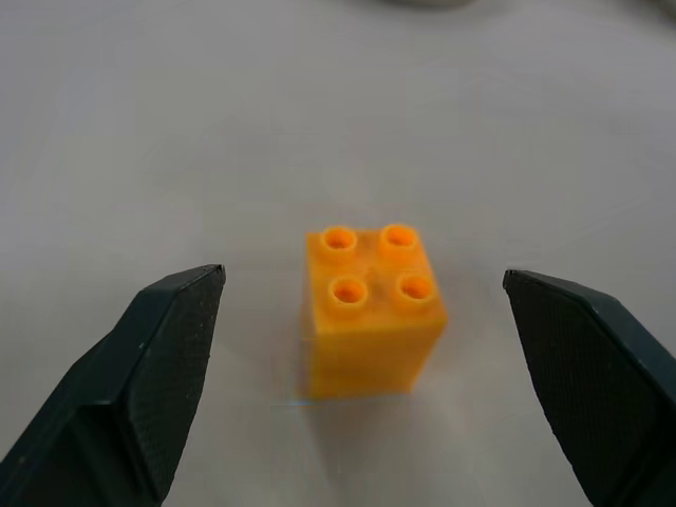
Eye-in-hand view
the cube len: 5.1 cm.
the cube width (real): 3.4 cm.
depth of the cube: 10.7 cm.
